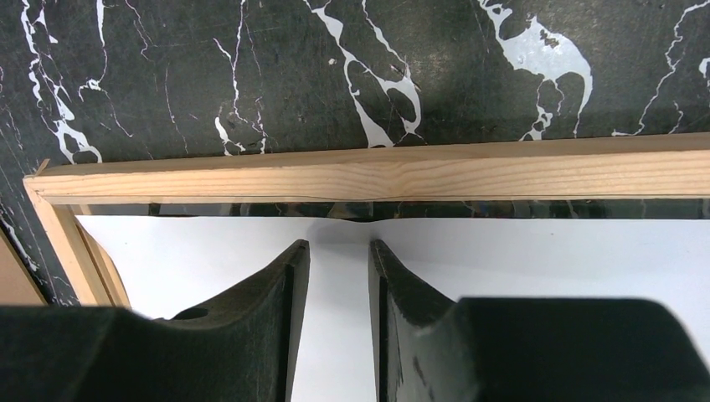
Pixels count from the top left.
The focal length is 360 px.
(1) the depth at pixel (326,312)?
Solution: 7.2 inches.
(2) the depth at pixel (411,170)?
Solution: 4.8 inches.
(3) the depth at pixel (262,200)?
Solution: 5.7 inches.
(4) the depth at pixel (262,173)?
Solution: 5.4 inches.
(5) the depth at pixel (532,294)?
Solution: 6.0 inches.
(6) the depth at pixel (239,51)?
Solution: 5.6 inches.
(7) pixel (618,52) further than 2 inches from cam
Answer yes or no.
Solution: Yes.
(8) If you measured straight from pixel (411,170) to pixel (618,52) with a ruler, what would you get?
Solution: 2.8 inches.
